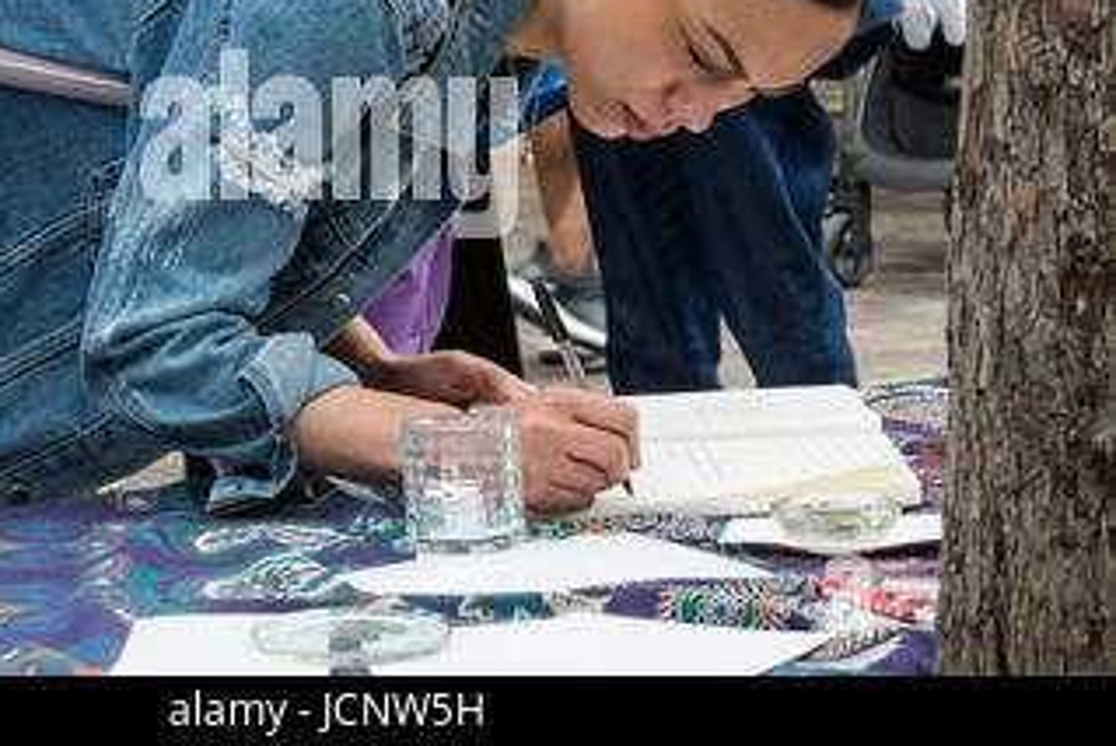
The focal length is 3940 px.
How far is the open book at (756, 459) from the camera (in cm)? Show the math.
Edges: (594, 506), (921, 493)
Real size ≈ 19.3 cm
Apparent size = √((921 - 594)² + (506 - 493)²) = 327 px
Distance = focal length · real size / apparent size = 3940 · 19.3 / 327 = 232.5 cm
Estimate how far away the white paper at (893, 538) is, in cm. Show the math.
Edges: (719, 536), (942, 529)
Real size ≈ 12.2 cm
Apparent size = √((942 - 719)² + (536 - 529)²) = 223 px
Distance = focal length · real size / apparent size = 3940 · 12.2 / 223 = 215.6 cm
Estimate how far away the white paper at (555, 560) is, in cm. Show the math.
Edges: (341, 581), (712, 554)
Real size ≈ 19.6 cm
Apparent size = √((712 - 341)² + (581 - 554)²) = 372 px
Distance = focal length · real size / apparent size = 3940 · 19.6 / 372 = 207.6 cm
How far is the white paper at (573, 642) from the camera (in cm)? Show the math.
Edges: (377, 671), (824, 636)
Real size ≈ 21.9 cm
Apparent size = √((824 - 377)² + (671 - 636)²) = 448 px
Distance = focal length · real size / apparent size = 3940 · 21.9 / 448 = 192.6 cm
